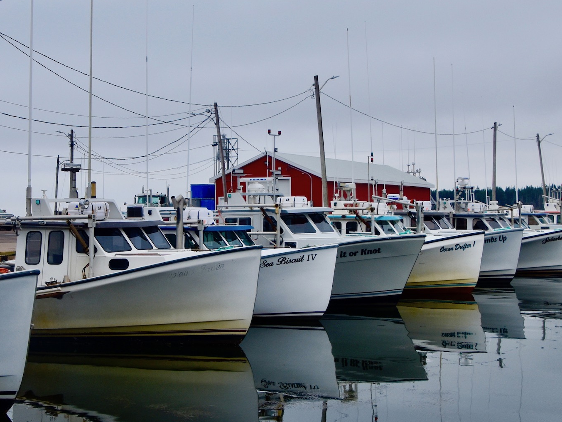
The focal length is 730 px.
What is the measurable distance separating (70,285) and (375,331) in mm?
7152

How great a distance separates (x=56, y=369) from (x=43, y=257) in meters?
2.85

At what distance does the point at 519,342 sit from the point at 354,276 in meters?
6.16

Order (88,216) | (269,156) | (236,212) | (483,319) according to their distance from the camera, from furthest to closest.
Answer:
1. (269,156)
2. (236,212)
3. (483,319)
4. (88,216)

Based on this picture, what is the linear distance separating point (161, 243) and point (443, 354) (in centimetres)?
610

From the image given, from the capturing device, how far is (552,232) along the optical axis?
29617mm

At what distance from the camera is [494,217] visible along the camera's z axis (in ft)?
98.0

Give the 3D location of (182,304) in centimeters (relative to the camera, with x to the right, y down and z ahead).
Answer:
(-186, 176, 1358)

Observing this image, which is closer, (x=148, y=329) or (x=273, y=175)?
(x=148, y=329)

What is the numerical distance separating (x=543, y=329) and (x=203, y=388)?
8853 mm

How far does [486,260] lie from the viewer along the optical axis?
26.3 meters

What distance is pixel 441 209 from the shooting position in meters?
29.7

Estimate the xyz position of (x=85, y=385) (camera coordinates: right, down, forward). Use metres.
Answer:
(-3.06, 2.72, 11.22)

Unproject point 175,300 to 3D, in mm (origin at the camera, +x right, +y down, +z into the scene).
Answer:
(-1974, 1662, 13466)

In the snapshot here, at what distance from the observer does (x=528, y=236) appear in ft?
96.2

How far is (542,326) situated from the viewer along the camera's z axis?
671 inches

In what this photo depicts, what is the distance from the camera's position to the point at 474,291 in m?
24.9

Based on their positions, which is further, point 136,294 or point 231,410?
point 136,294

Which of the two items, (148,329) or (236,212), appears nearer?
(148,329)

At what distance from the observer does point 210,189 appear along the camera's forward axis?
30.9 m

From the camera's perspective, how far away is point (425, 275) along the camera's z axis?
2291cm

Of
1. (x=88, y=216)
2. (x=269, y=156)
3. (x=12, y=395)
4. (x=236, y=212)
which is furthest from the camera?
(x=269, y=156)

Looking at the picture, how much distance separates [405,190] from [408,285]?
75.7ft
